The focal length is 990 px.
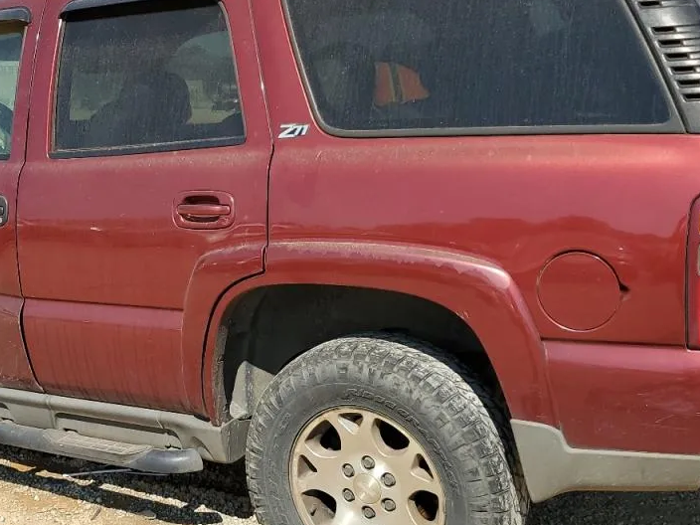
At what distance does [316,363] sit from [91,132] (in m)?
1.18

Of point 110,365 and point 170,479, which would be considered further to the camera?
point 170,479

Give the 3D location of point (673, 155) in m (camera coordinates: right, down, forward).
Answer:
(0.78, -0.26, 2.44)

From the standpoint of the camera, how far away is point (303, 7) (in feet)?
9.95

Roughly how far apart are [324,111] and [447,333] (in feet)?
2.51

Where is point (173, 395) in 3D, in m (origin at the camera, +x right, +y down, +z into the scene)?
(-0.58, 0.43, 3.22)

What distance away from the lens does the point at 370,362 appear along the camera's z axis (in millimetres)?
2848

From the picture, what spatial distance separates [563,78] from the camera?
2.61m

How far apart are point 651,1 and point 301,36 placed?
1025 millimetres

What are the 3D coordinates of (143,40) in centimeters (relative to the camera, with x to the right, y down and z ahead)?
(-71, -77, 335)

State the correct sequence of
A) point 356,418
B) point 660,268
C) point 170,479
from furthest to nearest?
point 170,479 → point 356,418 → point 660,268

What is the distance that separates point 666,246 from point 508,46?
0.69 meters

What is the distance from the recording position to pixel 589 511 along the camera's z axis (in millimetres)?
3763

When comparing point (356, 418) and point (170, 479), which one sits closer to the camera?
point (356, 418)

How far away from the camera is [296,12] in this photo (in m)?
3.04

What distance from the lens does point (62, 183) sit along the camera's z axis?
332 cm

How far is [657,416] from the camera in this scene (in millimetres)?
2536

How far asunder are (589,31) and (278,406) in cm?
139

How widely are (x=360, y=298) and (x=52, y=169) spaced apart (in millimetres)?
1181

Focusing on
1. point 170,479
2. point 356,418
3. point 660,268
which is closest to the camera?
point 660,268

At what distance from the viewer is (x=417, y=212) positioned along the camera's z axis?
2707 mm

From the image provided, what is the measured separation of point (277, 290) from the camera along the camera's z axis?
311 cm
